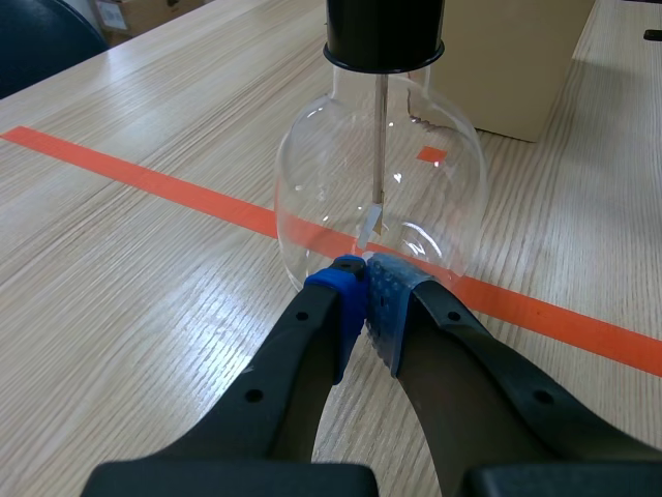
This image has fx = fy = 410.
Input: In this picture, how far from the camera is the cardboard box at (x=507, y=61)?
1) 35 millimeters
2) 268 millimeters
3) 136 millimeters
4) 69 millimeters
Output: 2)
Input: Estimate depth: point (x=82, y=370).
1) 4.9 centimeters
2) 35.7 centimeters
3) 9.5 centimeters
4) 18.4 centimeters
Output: 4)
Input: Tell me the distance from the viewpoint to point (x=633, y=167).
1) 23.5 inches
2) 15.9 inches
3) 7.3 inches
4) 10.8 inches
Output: 4)
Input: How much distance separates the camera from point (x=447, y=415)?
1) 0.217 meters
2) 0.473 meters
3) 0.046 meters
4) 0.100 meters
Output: 4)
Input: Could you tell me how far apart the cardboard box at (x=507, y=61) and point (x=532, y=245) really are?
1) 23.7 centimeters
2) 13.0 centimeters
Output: 2)
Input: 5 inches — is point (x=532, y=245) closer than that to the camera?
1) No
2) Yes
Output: 1)
